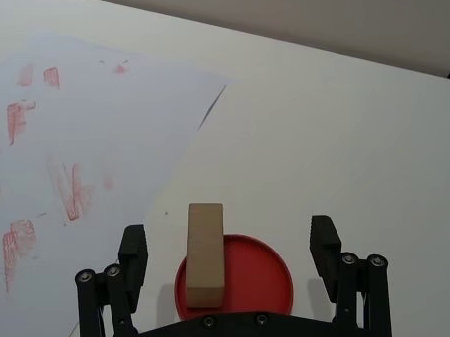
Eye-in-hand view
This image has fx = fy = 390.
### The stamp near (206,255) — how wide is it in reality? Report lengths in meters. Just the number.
0.019

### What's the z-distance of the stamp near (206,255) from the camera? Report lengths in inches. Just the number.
7.9

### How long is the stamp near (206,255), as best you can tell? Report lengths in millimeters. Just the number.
55

